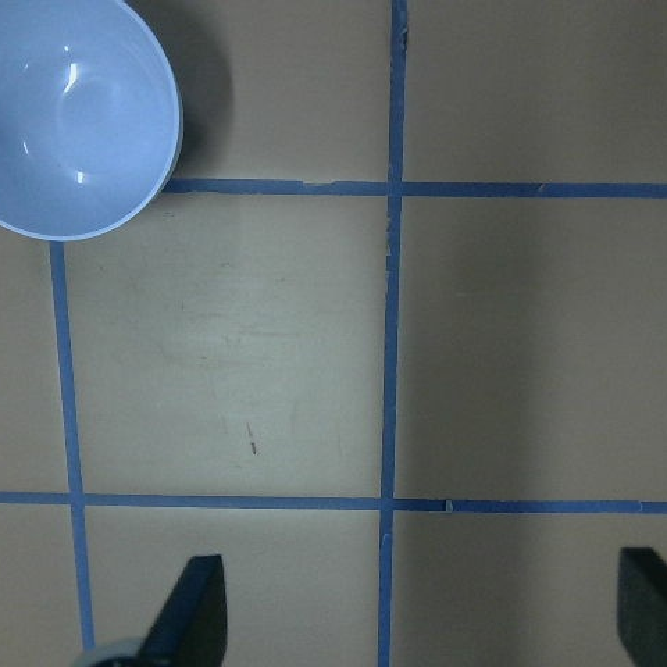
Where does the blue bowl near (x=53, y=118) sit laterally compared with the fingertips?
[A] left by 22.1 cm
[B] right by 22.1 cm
[A] left by 22.1 cm
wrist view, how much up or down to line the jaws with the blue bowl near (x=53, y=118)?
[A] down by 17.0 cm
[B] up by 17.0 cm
[B] up by 17.0 cm
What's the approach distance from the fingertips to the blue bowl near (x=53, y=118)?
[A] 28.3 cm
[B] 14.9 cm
[A] 28.3 cm
